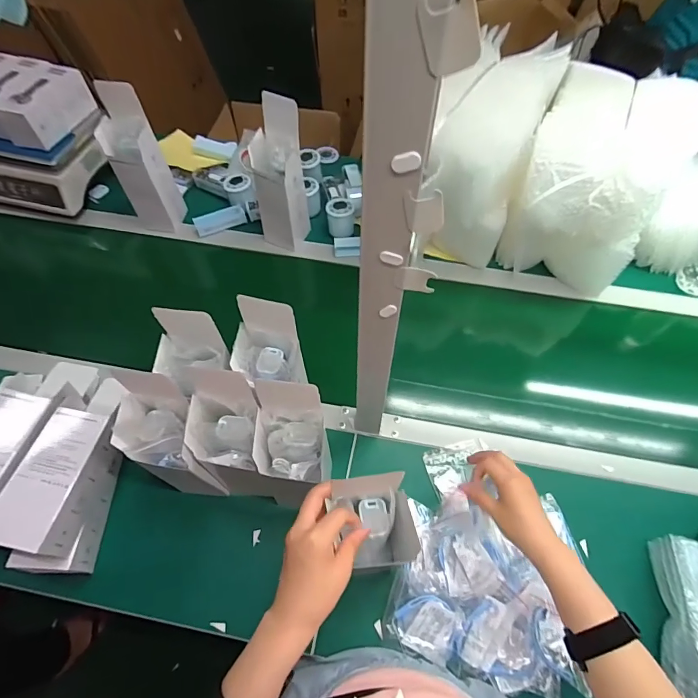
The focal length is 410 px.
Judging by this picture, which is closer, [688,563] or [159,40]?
[688,563]

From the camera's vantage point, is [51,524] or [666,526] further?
[666,526]

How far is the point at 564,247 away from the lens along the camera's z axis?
0.74 m

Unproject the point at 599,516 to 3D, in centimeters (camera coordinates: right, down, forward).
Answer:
(35.8, 24.1, 56.2)

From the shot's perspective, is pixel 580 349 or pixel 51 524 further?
pixel 580 349

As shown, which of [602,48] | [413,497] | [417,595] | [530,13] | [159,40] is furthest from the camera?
[159,40]

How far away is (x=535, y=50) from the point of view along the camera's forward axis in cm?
74.1

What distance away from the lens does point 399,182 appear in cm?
26.8

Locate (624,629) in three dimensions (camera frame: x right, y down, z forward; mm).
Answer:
(258, 262, 359)

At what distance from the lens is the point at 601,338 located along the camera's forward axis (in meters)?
1.00

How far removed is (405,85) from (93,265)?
1.27 meters

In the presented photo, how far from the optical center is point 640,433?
1029mm

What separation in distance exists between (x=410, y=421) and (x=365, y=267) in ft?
1.25

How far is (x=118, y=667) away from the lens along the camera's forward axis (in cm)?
101.5

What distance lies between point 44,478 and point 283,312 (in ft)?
1.09

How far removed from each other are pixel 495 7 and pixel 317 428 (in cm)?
183.8

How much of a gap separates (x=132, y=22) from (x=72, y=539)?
82.94 inches

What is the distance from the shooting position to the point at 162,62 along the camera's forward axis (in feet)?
6.32

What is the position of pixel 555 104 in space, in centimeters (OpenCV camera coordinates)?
(33.0, -38.5, 67.8)

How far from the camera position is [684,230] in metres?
0.77

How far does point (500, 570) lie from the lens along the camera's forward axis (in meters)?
0.50

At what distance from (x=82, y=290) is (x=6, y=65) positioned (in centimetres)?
55.1

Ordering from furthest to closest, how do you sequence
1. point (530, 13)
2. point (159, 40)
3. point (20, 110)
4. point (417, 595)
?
point (159, 40) → point (530, 13) → point (20, 110) → point (417, 595)
